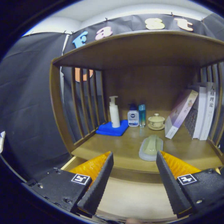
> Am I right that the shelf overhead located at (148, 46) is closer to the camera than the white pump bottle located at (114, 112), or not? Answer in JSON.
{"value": true}
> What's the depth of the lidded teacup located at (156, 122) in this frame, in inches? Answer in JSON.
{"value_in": 16.9}
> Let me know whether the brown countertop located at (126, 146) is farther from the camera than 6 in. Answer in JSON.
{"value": true}
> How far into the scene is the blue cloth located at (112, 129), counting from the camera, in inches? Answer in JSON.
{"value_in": 19.3}
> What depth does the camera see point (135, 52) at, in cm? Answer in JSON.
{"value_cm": 26.4}
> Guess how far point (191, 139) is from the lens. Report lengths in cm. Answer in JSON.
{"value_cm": 30.8}
